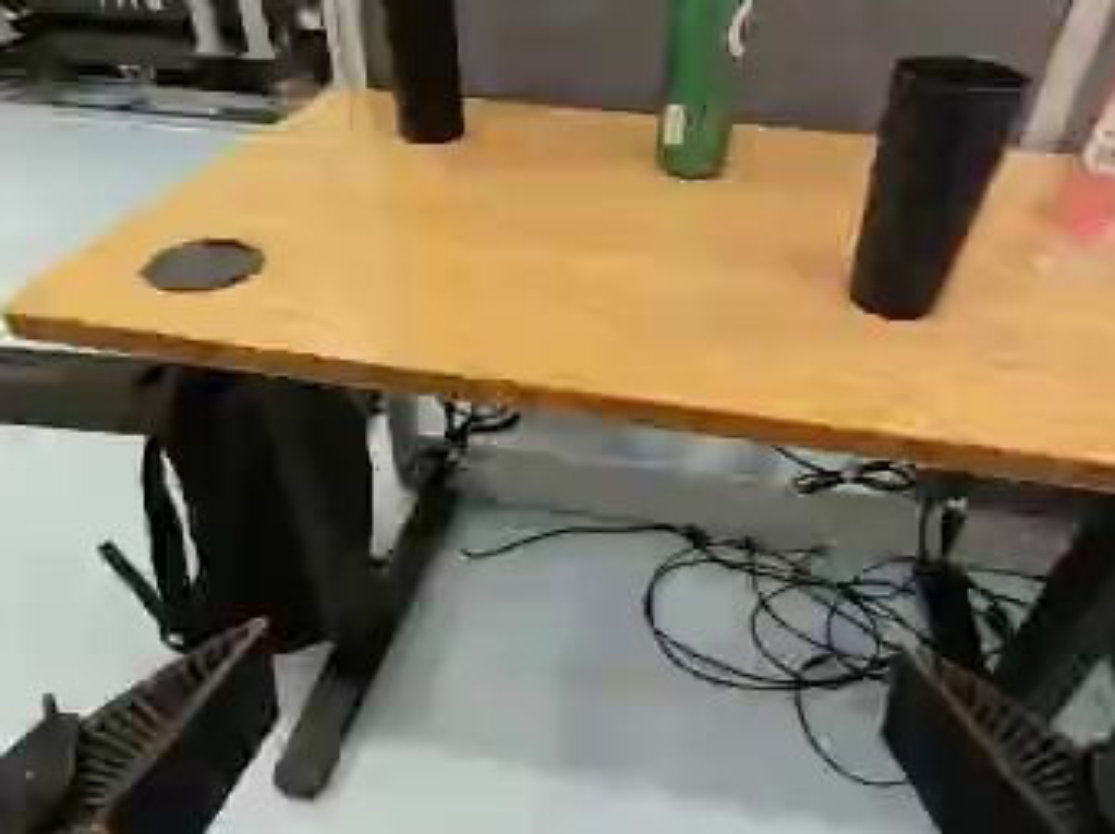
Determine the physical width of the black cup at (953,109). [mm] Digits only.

72

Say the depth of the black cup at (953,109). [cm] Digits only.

47.1

